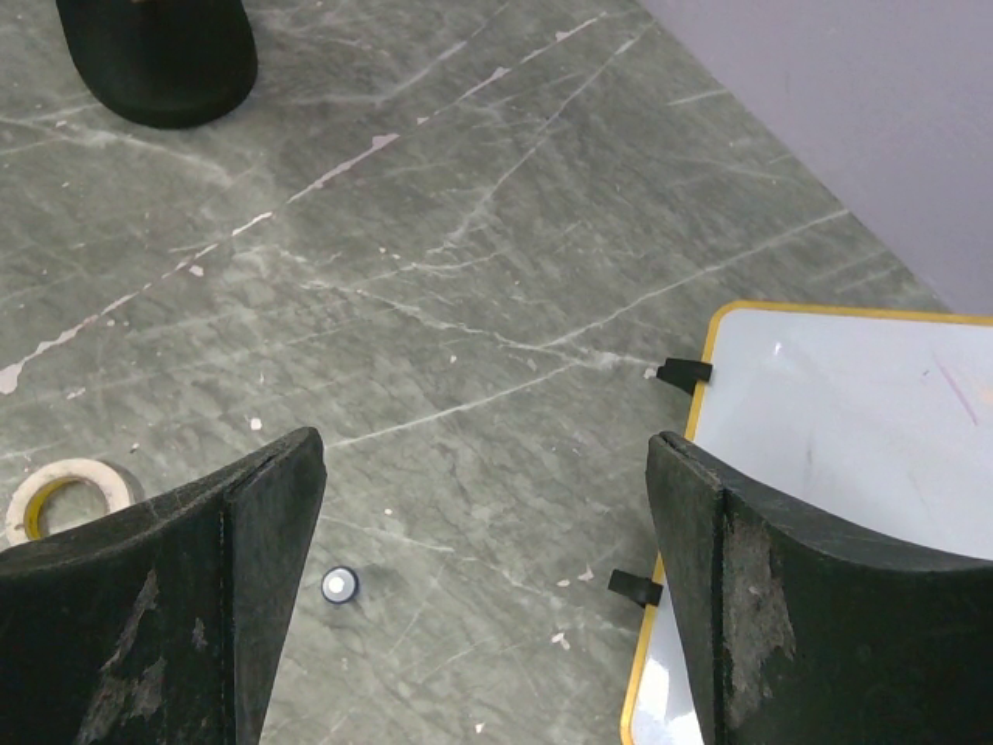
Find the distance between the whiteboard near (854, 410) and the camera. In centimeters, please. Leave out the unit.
36.7

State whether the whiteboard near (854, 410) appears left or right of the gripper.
right

